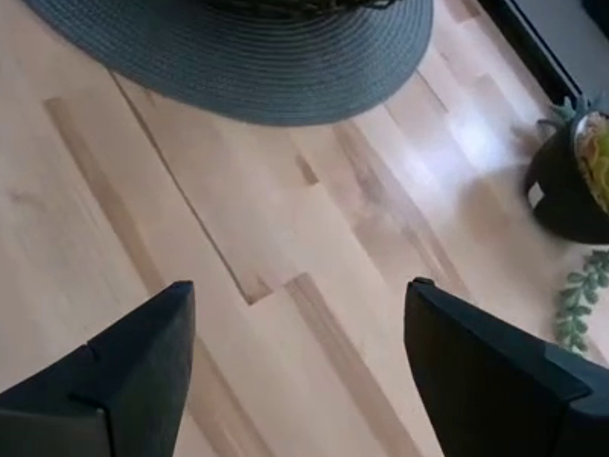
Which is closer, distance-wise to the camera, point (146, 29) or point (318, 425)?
point (318, 425)

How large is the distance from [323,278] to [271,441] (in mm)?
97

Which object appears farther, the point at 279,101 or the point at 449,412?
the point at 279,101

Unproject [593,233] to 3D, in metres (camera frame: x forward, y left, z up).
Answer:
(0.367, -0.203, -0.004)

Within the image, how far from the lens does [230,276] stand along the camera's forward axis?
278mm

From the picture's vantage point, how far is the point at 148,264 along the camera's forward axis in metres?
0.26

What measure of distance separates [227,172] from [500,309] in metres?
0.21

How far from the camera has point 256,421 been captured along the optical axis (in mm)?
255

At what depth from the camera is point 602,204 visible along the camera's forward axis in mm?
346

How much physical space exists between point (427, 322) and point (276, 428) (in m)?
0.19

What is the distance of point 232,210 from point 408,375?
0.473 ft

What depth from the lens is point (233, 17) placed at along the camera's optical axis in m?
0.34

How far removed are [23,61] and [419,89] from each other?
0.931 ft

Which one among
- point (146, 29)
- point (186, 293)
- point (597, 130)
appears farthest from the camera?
point (597, 130)

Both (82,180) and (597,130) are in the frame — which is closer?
(82,180)

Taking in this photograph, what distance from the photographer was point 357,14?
1.313 feet

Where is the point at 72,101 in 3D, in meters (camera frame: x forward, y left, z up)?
(0.276, 0.134, 0.074)

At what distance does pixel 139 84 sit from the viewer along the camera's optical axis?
0.30 m

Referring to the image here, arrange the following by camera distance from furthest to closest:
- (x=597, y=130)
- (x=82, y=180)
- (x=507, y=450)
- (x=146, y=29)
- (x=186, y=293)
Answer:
(x=597, y=130) > (x=146, y=29) > (x=82, y=180) > (x=186, y=293) > (x=507, y=450)

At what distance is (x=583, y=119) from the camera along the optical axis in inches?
14.41

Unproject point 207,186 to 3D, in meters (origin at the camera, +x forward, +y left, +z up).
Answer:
(0.292, 0.058, 0.025)

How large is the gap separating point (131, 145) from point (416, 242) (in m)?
0.19

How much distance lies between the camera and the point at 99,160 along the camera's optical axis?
0.27m
